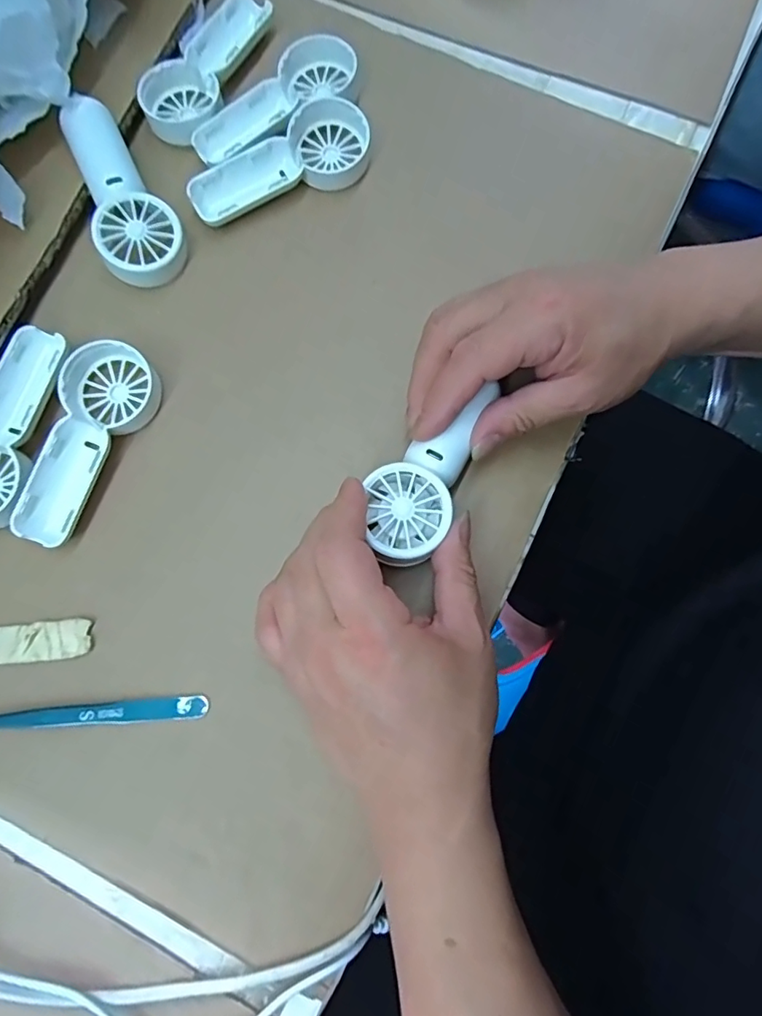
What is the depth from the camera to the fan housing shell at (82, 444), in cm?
27.9
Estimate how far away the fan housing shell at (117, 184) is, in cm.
29.8
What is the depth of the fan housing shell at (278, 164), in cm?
31.0
